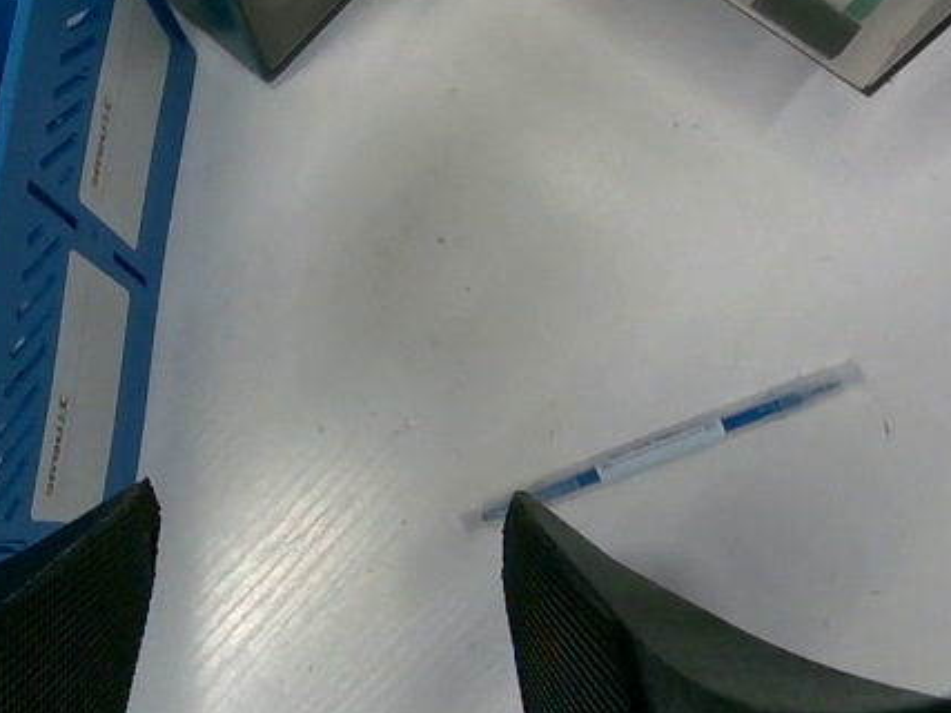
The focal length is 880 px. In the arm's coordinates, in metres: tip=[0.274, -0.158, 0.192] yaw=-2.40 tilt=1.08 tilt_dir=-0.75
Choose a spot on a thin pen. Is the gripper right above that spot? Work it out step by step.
Thin pen: at (673, 444)
Going straight down, the gripper lands at: (413, 543)
Offset right in the picture ≈ 0.097 m
Offset up in the picture ≈ 0.036 m
Picture right, in the arm's axes = (cos(yaw), sin(yaw)) = (cos(-2.40), sin(-2.40)) = (-0.737, -0.675)
Picture up, in the arm's axes = (-sin(yaw), cos(yaw)) = (0.675, -0.737)
Move = offset right × picture right + offset up × picture up = 0.097 × (-0.737, -0.675) + 0.036 × (0.675, -0.737) = (-0.047, -0.092) m
Goal = tip + move = (0.274, -0.158) + (-0.047, -0.092) = (0.227, -0.250) m
Length of the move = √((-0.047)² + (-0.092)²) = 0.103 m
Lined up (within 0.02 m)? 0.103 ≥ 0.02, so no
